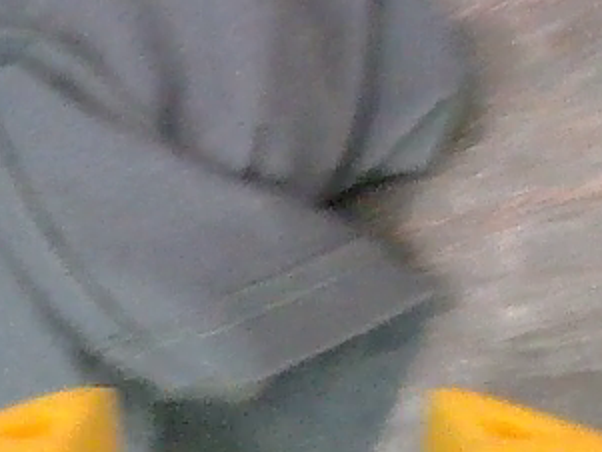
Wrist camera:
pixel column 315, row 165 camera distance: 19.2 cm
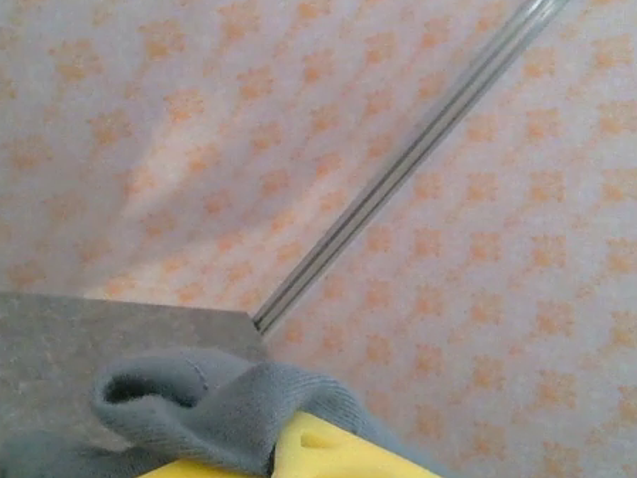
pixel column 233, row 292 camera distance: 100.9 cm
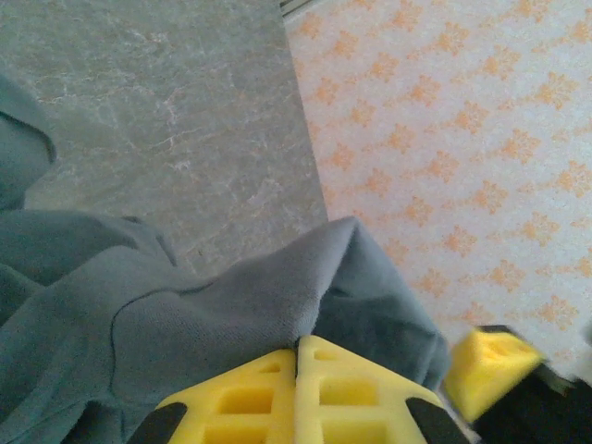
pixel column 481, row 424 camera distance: 22.1 cm
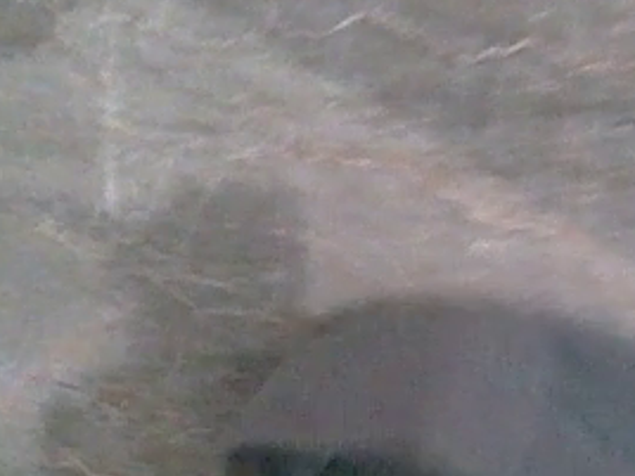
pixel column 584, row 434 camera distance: 15.6 cm
